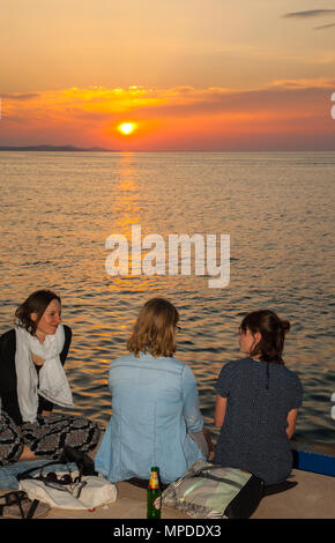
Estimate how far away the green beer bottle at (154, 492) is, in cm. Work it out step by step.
Edges: (154, 466), (154, 518)
Physical span ≈ 38.6 cm
Apparent span = 518 − 466 = 52 px
Focal length ≈ 650 px
Depth = focal length × physical span ÷ apparent span = 650 × 38.6 ÷ 52 = 482.5 cm
